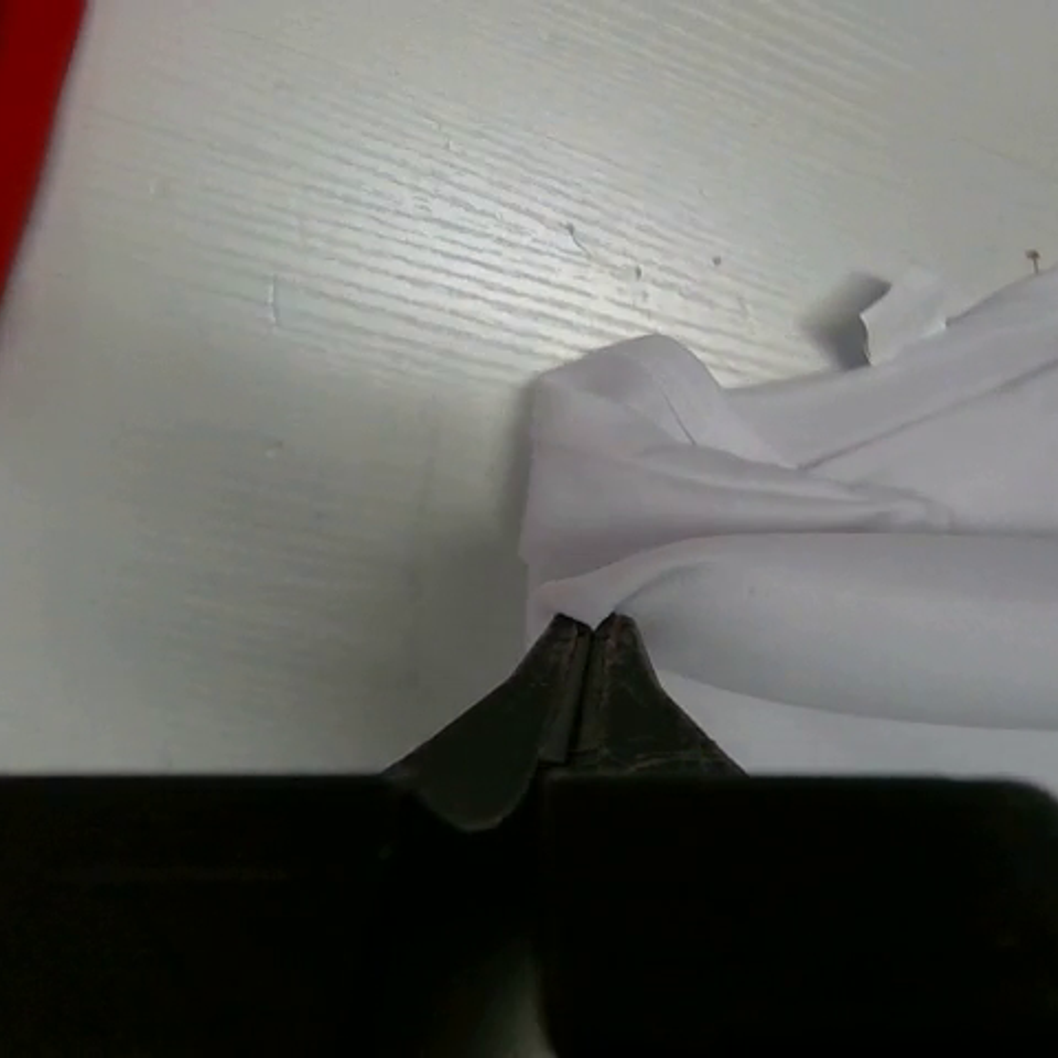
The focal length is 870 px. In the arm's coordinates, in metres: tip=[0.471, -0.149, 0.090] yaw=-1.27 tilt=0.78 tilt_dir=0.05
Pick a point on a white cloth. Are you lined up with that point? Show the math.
White cloth: pixel (1028, 545)
Going straight down, the gripper lands at: (548, 572)
Error right in the picture ≈ 0.120 m
Error up in the picture ≈ 0.005 m
Picture right, in the arm's axes = (cos(yaw), sin(yaw)) = (cos(-1.27), sin(-1.27)) = (0.296, -0.955)
Picture up, in the arm's axes = (-sin(yaw), cos(yaw)) = (0.955, 0.296)
Move = error right × picture right + error up × picture up = 0.120 × (0.296, -0.955) + 0.005 × (0.955, 0.296) = (0.040, -0.113) m
Target = tip + move = (0.471, -0.149) + (0.040, -0.113) = (0.511, -0.262) m
Length of the move = √(0.040² + (-0.113)²) = 0.120 m
Lined up (within 0.02 m)? 0.120 ≥ 0.02, so no
